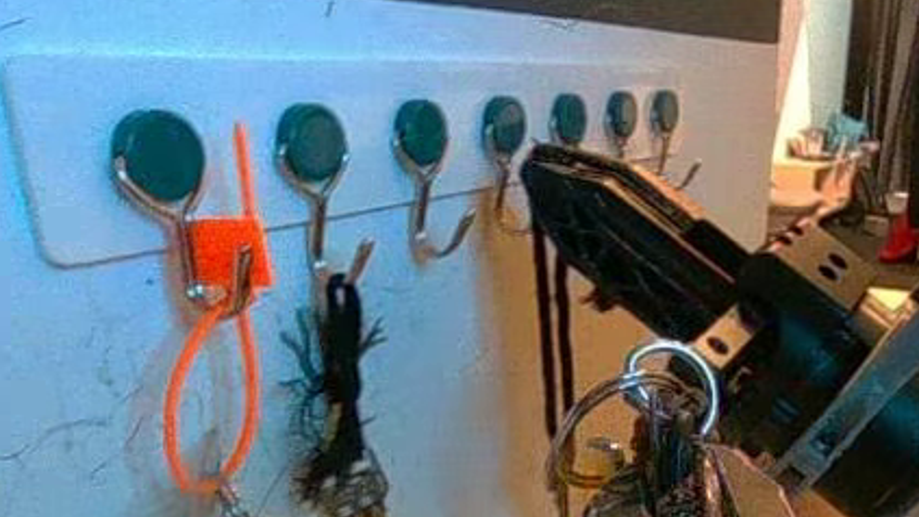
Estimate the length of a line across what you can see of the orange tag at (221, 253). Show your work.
Physical span: about 1.5 cm
Edges: (193, 255), (267, 250)
Apparent span = sqrt((267 - 193)^2 + (255 - 250)^2) = 74 px
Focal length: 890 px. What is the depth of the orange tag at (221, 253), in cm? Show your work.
Distance = focal length * physical span / apparent span = 890 * 1.5 / 74 = 18.0 cm
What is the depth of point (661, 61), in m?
0.37
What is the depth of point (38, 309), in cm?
16.4
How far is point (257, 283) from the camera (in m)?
0.19
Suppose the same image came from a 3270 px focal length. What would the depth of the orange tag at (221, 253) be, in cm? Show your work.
Distance = focal length * physical span / apparent span = 3270 * 1.5 / 74 = 66.3 cm
